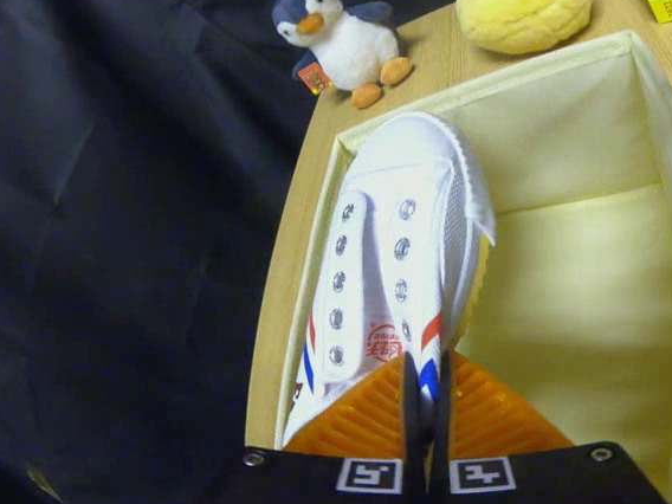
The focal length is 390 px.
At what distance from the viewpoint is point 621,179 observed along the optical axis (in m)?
0.21

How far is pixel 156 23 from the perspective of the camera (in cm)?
74.7

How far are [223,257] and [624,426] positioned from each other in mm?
893

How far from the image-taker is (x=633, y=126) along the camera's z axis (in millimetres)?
154

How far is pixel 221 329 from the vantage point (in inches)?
35.74

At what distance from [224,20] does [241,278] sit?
2.426 feet

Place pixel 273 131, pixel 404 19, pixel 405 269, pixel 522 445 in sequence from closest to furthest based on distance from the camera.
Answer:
pixel 522 445 → pixel 405 269 → pixel 404 19 → pixel 273 131

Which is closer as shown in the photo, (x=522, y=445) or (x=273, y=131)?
(x=522, y=445)

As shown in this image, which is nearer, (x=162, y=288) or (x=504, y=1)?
(x=504, y=1)

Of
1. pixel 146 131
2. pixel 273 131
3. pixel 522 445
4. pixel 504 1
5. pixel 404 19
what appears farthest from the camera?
pixel 273 131

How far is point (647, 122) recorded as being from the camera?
0.15m

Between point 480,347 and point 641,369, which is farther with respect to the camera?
point 480,347

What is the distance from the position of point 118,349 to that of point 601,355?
86.8 cm

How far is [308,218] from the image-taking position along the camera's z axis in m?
0.51

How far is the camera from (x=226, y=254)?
94.5cm

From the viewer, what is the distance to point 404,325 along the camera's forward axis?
0.465 feet

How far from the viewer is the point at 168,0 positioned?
0.72 metres

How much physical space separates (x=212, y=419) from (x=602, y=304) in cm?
91.1

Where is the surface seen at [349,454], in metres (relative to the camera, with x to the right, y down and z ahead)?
(0.000, 0.060, 0.088)

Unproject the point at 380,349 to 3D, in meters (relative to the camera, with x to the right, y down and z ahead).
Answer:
(0.016, 0.044, 0.149)

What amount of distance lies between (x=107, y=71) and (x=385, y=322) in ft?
3.27

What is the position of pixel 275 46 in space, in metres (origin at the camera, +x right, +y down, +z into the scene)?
(-0.184, -0.577, 0.849)

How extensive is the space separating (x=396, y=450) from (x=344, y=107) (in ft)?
1.98
